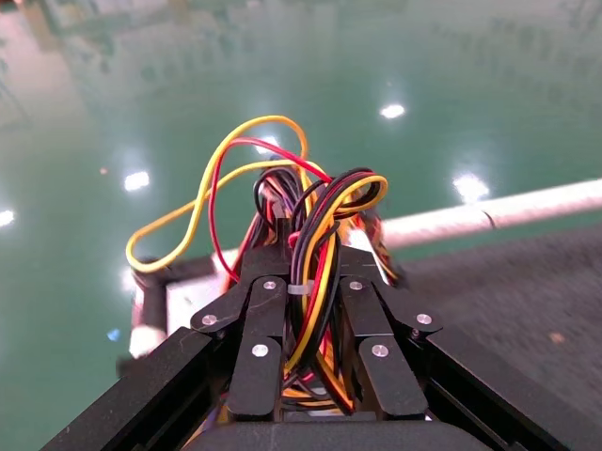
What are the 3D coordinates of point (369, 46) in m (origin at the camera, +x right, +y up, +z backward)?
(0.526, 1.400, -3.247)

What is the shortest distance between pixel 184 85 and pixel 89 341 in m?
2.108

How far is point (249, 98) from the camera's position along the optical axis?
2.720m

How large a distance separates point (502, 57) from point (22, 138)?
327.7 centimetres

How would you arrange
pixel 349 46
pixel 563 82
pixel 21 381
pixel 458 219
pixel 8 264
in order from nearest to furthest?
pixel 458 219
pixel 21 381
pixel 8 264
pixel 563 82
pixel 349 46

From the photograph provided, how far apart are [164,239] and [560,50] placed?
297.0 cm

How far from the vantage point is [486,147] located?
213.7 cm

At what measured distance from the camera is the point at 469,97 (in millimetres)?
2540

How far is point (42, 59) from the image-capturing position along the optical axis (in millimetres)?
3601

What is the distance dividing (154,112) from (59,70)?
1.411 metres

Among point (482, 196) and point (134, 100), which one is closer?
point (482, 196)

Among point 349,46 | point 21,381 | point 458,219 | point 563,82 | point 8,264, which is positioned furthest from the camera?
point 349,46

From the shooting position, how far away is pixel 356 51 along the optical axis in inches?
126.14

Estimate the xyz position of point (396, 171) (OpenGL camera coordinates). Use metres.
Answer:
(0.460, 0.262, -2.028)

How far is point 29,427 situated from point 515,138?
7.938 ft

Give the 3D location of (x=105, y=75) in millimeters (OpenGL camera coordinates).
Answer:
(-1567, 1203, -3196)

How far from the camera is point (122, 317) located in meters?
1.469

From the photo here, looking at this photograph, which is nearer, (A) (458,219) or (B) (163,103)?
(A) (458,219)

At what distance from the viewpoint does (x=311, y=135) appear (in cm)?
232.2

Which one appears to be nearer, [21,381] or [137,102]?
[21,381]

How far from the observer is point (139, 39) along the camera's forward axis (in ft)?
12.416

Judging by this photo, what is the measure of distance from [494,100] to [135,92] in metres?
2.389

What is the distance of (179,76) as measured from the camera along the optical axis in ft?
10.070
